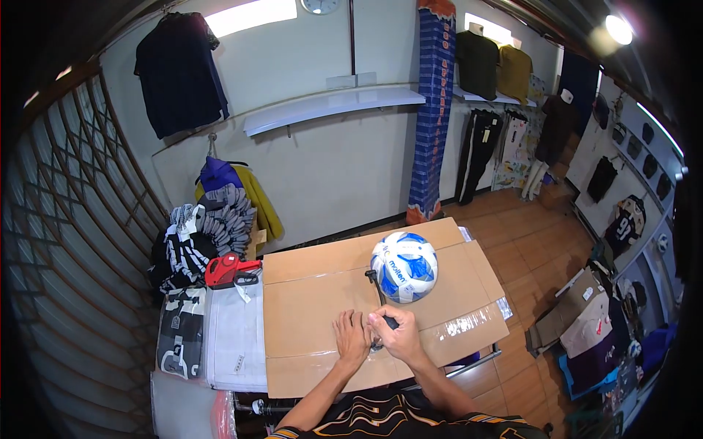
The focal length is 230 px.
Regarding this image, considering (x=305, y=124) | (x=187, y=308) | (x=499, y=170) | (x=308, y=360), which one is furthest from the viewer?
(x=499, y=170)

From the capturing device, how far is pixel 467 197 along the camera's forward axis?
2.147 meters

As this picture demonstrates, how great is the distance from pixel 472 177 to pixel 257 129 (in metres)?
1.940

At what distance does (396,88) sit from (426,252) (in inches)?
55.87

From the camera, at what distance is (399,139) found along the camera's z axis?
169.7 centimetres

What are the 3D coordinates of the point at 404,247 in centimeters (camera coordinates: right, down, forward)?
(15.5, 6.2, 59.7)

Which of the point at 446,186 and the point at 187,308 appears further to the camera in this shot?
the point at 446,186

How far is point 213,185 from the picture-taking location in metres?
1.134

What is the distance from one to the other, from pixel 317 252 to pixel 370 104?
1269 millimetres

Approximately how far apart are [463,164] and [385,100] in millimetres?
1012

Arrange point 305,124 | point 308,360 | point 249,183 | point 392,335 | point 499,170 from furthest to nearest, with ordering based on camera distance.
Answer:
point 499,170, point 305,124, point 249,183, point 308,360, point 392,335

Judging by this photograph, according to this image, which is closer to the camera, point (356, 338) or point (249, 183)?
point (356, 338)

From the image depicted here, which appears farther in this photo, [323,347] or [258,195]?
[258,195]

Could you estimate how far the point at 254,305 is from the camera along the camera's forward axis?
26.35 inches

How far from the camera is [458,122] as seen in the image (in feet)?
5.762

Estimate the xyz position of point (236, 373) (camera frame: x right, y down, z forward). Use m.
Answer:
(-0.333, 0.446, 0.504)

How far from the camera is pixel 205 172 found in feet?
3.618

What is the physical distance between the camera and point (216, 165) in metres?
1.105

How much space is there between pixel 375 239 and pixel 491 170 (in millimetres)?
2233

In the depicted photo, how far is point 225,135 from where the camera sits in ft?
4.302

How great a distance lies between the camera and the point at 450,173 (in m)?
2.034

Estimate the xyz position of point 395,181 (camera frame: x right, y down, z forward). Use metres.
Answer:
(0.419, -0.377, 1.899)

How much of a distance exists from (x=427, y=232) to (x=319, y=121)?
3.920 feet
